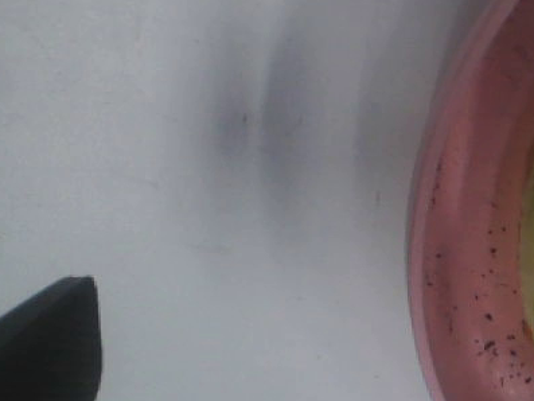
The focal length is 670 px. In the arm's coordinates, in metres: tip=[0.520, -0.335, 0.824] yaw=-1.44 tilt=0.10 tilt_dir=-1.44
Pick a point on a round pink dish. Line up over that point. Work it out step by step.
Round pink dish: at (530, 49)
Where the gripper would land: (318, 170)
Gap right in the image ≈ 0.056 m
Gap up in the image ≈ 0.035 m
Image right, in the arm's axes = (cos(yaw), sin(yaw)) = (cos(-1.44), sin(-1.44)) = (0.130, -0.991)
Image up, in the arm's axes = (-sin(yaw), cos(yaw)) = (0.991, 0.130)
Move = gap right × image right + gap up × image up = 0.056 × (0.130, -0.991) + 0.035 × (0.991, 0.130) = (0.042, -0.051) m
Target = tip + move = (0.520, -0.335) + (0.042, -0.051) = (0.562, -0.386) m
Distance to move = √(0.042² + (-0.051)²) = 0.066 m
Lined up already (within 0.02 m)? 0.066 ≥ 0.02, so no
